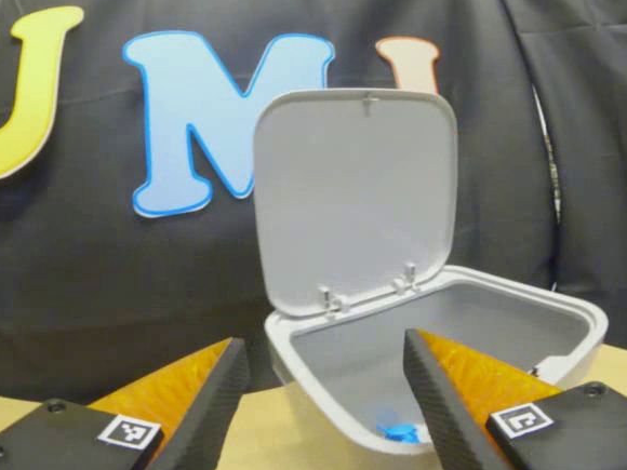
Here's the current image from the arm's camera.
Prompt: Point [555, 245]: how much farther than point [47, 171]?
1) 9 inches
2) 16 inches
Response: 2

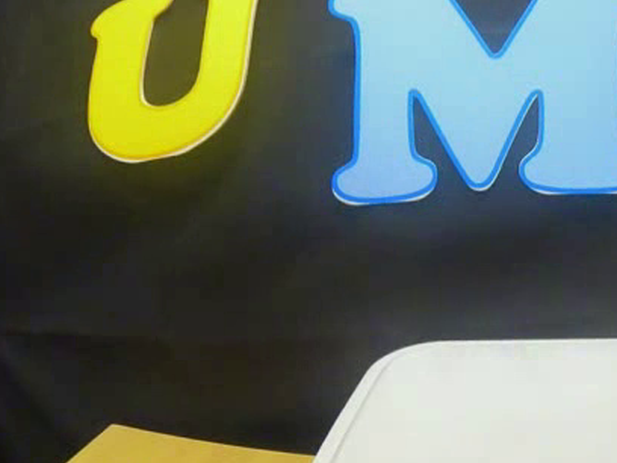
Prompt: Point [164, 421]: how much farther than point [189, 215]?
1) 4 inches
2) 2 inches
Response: 1

